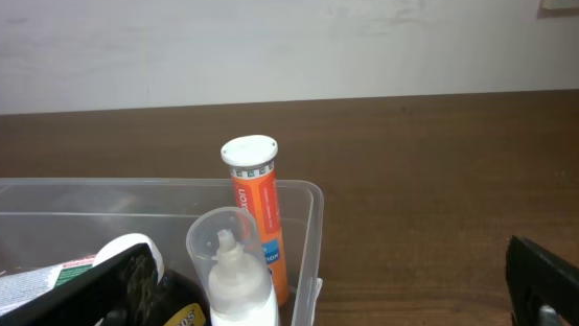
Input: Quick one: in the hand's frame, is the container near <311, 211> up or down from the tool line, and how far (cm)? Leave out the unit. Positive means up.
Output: -6.4
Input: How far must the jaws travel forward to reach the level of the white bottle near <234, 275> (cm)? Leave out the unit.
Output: 3.8
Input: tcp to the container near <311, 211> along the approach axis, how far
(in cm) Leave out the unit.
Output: 10.9
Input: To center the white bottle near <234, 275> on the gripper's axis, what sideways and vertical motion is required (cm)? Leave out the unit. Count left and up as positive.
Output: (3.6, -4.5)
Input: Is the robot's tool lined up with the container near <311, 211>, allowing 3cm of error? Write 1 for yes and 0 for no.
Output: 0
